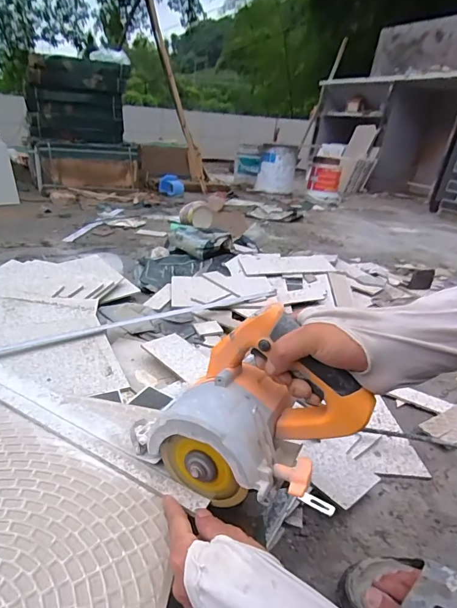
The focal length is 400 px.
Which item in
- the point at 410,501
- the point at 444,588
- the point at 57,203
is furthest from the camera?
the point at 57,203

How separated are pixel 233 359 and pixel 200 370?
385 mm

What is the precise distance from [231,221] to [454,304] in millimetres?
2390

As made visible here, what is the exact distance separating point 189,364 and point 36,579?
1.706ft

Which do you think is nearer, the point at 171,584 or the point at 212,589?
the point at 212,589

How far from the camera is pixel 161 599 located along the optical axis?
0.31 meters

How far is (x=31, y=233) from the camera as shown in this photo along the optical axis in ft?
5.54

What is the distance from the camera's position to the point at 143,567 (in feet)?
1.08

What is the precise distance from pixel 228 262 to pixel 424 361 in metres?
1.20

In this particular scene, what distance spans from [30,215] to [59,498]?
6.311ft

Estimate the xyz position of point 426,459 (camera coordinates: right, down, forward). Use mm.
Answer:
(338, 275, 720)

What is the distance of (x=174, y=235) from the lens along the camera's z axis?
5.421 feet

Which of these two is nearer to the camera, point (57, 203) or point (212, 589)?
point (212, 589)

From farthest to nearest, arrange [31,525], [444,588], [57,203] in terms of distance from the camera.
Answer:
[57,203] → [444,588] → [31,525]

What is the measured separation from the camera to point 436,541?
550 mm

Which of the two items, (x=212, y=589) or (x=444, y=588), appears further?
(x=444, y=588)

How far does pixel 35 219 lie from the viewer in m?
1.94

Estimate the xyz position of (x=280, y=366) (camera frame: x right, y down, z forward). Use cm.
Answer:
(4.5, 5.9, 37.0)

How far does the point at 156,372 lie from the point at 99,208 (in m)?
1.81

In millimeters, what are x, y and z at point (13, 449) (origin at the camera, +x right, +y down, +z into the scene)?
(-254, 172, 428)

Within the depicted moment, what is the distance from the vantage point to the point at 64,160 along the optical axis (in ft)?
8.17

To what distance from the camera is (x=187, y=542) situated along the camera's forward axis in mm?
316

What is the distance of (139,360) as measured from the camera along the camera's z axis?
85.9 centimetres
